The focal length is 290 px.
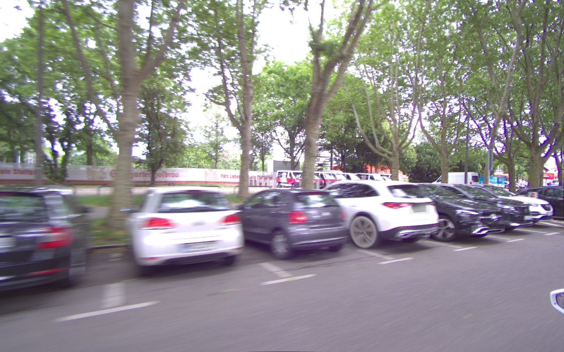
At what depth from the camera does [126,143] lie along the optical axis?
8701mm

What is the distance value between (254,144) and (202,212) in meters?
45.8

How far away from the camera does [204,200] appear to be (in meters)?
5.02

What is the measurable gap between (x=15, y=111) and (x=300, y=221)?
39538mm

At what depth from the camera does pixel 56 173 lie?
97.7 ft

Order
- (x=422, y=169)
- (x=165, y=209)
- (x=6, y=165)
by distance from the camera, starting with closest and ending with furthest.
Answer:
(x=165, y=209)
(x=6, y=165)
(x=422, y=169)

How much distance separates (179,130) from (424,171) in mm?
47887

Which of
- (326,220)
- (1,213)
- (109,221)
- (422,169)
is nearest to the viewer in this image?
(1,213)

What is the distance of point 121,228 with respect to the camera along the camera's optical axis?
27.4ft

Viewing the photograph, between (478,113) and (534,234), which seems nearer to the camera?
(534,234)

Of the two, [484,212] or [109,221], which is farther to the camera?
[109,221]

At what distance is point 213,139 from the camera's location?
46.2 meters

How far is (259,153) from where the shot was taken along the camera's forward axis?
51.1 meters

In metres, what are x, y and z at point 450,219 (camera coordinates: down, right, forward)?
(1.07, 4.49, 7.82)

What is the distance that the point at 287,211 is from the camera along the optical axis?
5.78 m

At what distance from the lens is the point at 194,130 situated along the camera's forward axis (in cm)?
4786

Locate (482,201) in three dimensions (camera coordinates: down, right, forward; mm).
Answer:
(630, 5451, 7946)

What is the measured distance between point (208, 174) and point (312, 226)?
119 feet

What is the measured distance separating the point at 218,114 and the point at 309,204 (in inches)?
1765

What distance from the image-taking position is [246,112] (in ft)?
60.1

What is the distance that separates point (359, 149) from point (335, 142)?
217 inches

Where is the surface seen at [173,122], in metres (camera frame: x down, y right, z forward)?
(-6.02, -12.46, 32.57)

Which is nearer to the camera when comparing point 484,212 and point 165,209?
point 165,209
